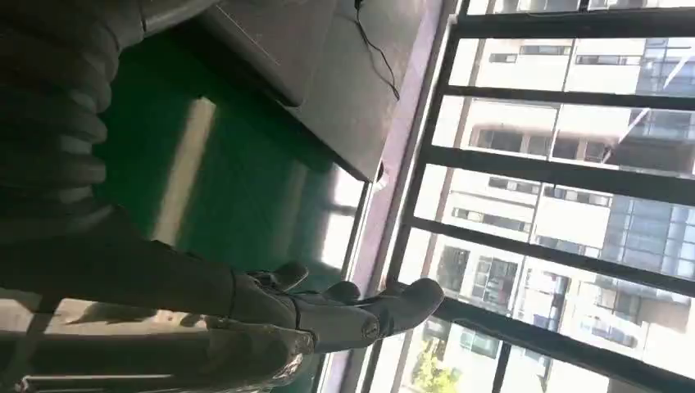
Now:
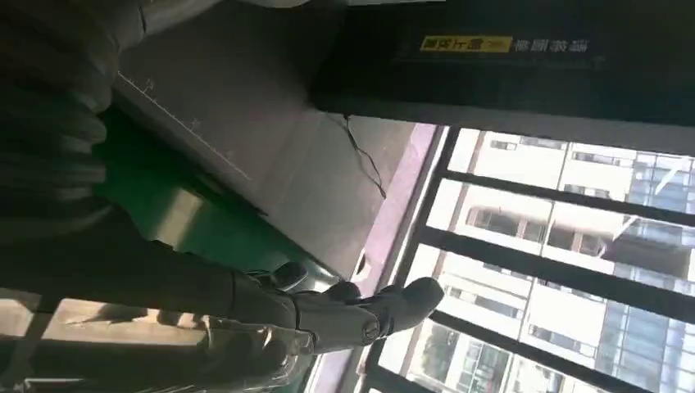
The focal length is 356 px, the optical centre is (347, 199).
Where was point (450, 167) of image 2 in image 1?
[451, 82]
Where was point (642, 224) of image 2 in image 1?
[648, 124]
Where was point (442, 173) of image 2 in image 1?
[444, 89]
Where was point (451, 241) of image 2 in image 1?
[457, 159]
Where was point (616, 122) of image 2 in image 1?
out of view
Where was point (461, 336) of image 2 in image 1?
[470, 255]
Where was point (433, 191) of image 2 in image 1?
[436, 109]
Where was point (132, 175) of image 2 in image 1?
[169, 57]
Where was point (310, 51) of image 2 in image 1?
out of view
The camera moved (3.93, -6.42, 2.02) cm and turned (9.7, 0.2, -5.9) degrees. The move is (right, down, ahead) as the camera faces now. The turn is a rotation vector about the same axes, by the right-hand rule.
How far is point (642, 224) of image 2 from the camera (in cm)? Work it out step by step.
Same point in image 1: (648, 124)
Lens distortion: small
With the camera's turn undone = (648, 124) rotated by (-9.7, -0.2, 5.9) degrees = (645, 216)
Disparity in y = 216 − 224 = -8 px, too small to triangulate
Depth by eye ≈ 234.9 cm
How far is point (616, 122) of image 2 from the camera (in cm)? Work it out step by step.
Same point in image 1: out of view, so can't triangulate
Depth by eye ≈ 27.2 cm
